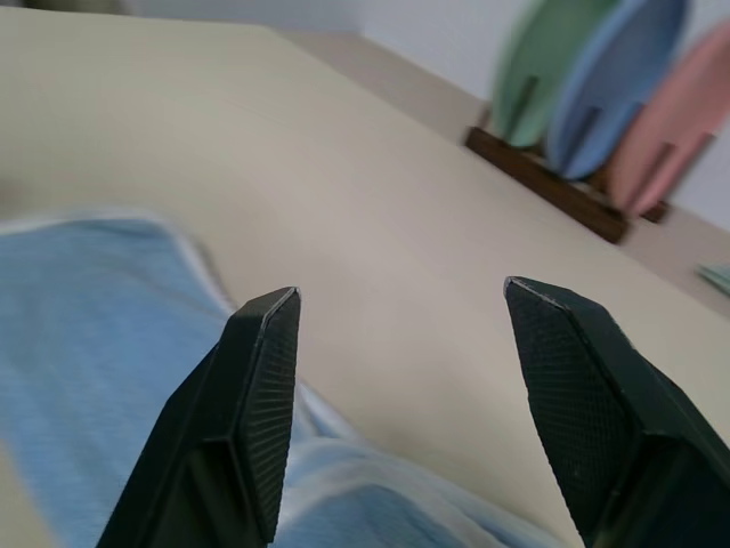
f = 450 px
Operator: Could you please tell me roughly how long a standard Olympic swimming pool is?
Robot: 50 metres
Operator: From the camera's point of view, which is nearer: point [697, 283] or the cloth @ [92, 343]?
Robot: the cloth @ [92, 343]
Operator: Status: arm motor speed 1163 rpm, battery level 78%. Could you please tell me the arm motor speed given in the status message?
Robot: 1163 rpm
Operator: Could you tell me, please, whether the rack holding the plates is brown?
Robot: Yes, it is brown.
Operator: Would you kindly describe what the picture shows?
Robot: Two black gripper fingers are above a pale tabletop with a blue, white-edged cloth, and green, blue and pink plates stand upright in a dark rack near the wall.
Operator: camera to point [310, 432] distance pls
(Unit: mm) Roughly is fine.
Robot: 188 millimetres
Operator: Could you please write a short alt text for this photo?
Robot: A robot gripper's black fingers reach over a blue cloth on a pale table, with colourful plates in a rack behind.
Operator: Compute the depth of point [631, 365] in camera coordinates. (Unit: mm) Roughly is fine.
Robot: 65 millimetres
